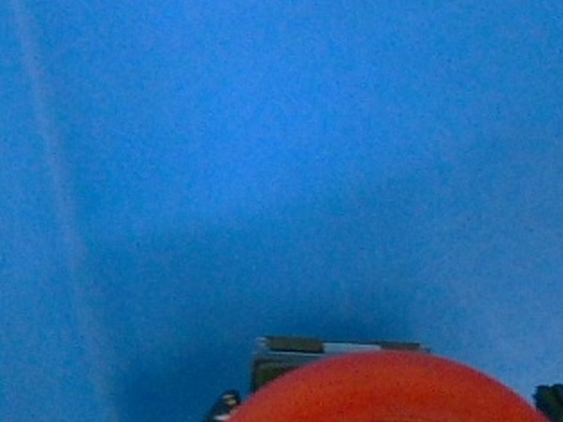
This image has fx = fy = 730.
[INFO] lens-to-spot at (445, 363) distance: 2.8 inches
[INFO] the spot at (270, 175) depth (from camera): 5.6 inches
[INFO] the spot at (479, 110) depth from viewpoint: 5.6 inches
[INFO] estimated depth of the spot at (85, 9): 5.9 inches
[INFO] camera-to-spot at (45, 140) distance: 5.6 inches
[INFO] depth at the spot at (83, 51): 5.8 inches
[INFO] 3D dist the spot at (495, 277) to the spot at (445, 363): 2.8 inches
[INFO] measured distance the spot at (270, 175) to the spot at (479, 110): 1.7 inches
